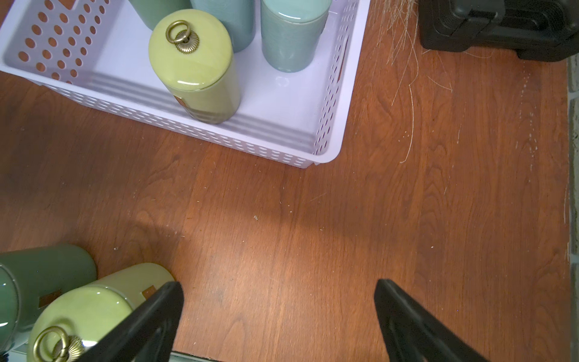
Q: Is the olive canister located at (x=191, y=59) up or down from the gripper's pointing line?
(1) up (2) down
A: 1
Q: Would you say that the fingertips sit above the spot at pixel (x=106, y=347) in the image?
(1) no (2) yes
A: 2
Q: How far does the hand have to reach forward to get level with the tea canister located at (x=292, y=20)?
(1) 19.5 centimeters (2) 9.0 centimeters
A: 1
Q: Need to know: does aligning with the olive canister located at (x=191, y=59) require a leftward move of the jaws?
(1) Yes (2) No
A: 1
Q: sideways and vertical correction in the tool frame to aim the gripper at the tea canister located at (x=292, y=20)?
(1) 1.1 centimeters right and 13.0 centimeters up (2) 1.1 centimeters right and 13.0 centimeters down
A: 1
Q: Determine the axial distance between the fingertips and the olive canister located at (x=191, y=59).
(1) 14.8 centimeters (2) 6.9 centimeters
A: 1
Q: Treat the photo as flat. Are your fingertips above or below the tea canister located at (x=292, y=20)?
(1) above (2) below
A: 2
